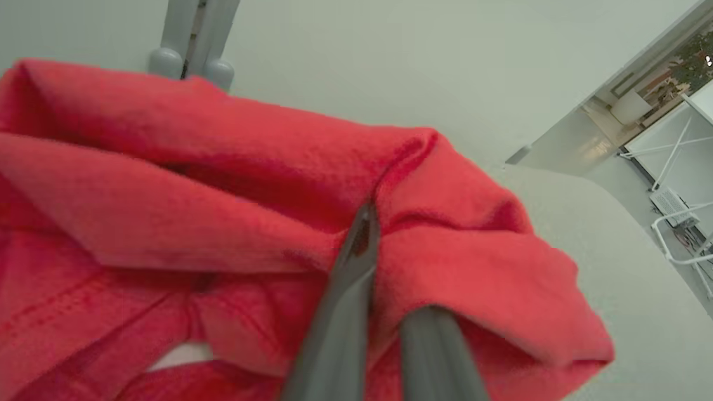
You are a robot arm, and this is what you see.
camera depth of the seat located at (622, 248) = 0.535 meters
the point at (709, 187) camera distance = 2.574 meters
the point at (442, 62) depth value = 0.648 meters
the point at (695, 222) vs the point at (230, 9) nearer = The point at (230, 9)
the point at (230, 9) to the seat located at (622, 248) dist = 0.691 meters
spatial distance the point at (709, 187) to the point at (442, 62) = 3.310 meters
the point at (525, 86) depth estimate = 0.796 meters
